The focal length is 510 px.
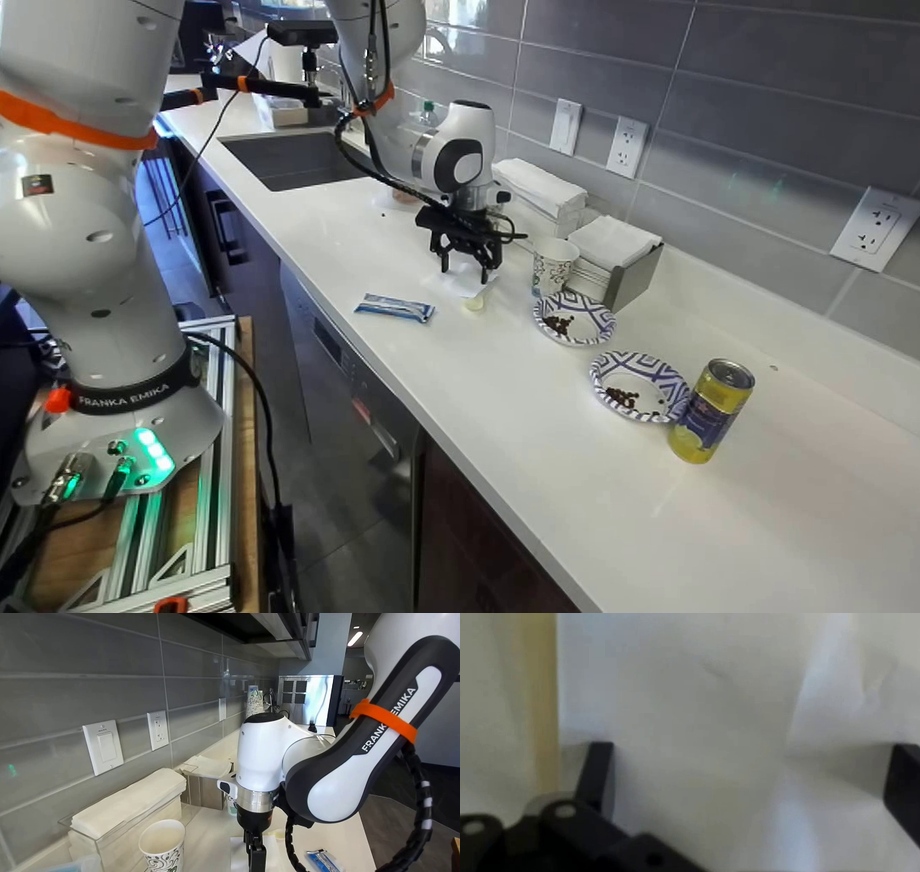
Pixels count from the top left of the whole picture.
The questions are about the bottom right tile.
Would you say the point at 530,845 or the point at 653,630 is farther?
the point at 653,630

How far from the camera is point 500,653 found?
144 mm

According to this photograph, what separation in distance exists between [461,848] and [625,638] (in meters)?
0.07

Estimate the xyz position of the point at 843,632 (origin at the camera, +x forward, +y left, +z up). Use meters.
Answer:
(0.144, -0.043, 0.031)

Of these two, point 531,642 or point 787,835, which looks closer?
point 531,642

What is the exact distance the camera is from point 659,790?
162mm

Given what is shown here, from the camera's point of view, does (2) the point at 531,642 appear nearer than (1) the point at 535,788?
Yes

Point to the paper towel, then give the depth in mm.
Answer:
(683, 651), 143 mm

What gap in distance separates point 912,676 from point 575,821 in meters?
0.10

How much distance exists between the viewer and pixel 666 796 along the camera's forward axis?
0.16m

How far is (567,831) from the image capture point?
0.11 meters

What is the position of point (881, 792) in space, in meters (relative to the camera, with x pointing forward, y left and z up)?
(0.168, -0.061, -0.016)

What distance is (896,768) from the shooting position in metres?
0.16

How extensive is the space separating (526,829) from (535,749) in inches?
1.89

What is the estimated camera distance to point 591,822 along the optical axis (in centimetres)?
11.1

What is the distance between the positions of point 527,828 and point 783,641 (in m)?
0.08

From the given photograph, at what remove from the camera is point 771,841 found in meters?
0.17

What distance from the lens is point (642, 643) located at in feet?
0.46
